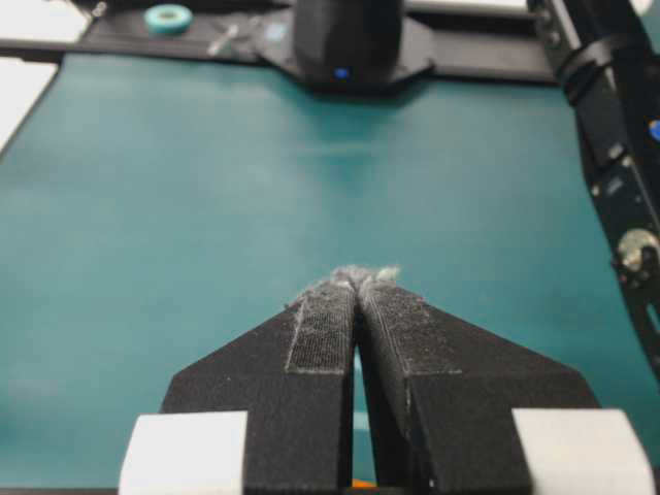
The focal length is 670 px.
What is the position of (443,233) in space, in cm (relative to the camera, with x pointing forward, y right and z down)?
(54.6, 9.6, -1.9)

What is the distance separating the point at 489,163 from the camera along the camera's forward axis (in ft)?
2.043

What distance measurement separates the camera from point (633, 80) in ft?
0.906

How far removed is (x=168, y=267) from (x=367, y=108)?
0.288m

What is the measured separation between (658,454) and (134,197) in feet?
1.392

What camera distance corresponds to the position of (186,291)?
1.577 ft

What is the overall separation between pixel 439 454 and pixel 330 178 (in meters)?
0.531

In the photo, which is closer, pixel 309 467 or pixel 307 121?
pixel 309 467

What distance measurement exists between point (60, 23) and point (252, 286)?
0.487 meters

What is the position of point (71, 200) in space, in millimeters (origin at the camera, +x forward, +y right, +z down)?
(544, -206, -46)

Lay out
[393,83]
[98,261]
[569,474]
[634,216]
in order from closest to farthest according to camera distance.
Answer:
1. [569,474]
2. [634,216]
3. [98,261]
4. [393,83]

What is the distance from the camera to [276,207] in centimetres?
55.3

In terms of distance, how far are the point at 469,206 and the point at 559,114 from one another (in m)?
0.197

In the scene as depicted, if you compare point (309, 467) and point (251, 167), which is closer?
point (309, 467)

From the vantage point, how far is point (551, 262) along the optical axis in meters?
0.528

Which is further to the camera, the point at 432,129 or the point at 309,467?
the point at 432,129

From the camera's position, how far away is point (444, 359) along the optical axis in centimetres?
7.9

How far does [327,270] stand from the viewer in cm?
50.2

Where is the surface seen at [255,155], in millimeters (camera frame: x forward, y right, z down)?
(605, -64, -92)

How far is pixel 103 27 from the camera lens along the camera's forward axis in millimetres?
765

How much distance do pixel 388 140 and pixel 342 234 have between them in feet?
0.482

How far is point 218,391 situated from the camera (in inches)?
2.86

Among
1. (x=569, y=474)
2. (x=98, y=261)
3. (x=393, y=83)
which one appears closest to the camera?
(x=569, y=474)
